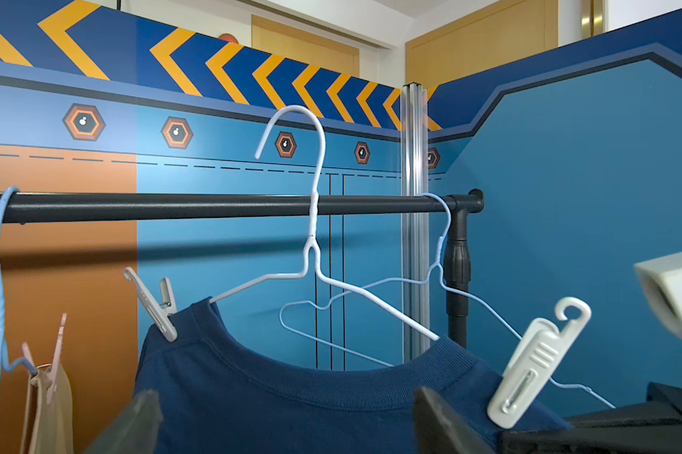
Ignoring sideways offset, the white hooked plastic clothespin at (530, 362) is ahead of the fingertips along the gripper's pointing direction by 0.075 metres.
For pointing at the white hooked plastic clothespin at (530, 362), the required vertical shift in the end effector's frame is down.
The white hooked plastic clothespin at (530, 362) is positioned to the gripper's right.
